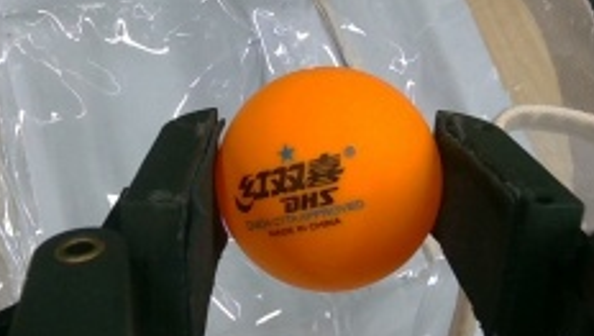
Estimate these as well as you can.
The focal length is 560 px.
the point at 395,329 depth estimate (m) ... 0.323
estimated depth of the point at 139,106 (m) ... 0.313
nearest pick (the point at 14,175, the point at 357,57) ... point at 14,175
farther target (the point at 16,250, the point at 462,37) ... point at 462,37
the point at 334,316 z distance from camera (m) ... 0.313
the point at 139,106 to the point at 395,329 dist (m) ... 0.192
